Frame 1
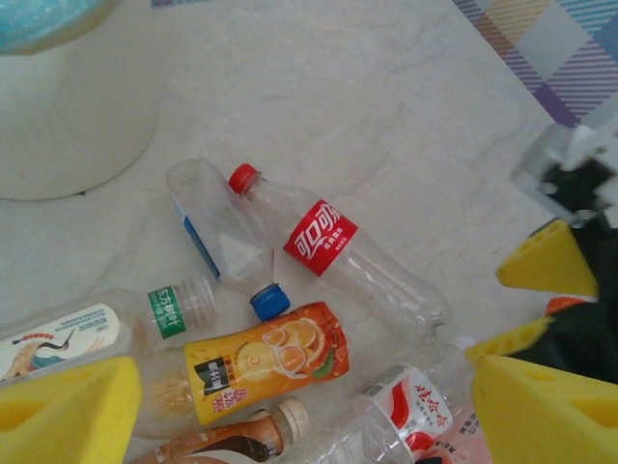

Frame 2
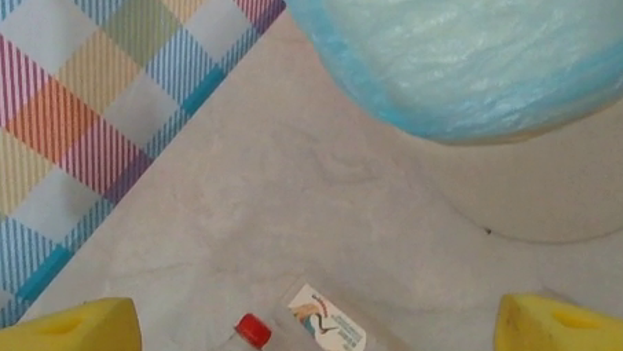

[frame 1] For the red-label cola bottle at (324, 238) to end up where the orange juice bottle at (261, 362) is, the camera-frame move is 0.050 metres to the left, 0.092 metres down and 0.055 metres back.
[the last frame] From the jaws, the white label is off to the right as seen in the photo.
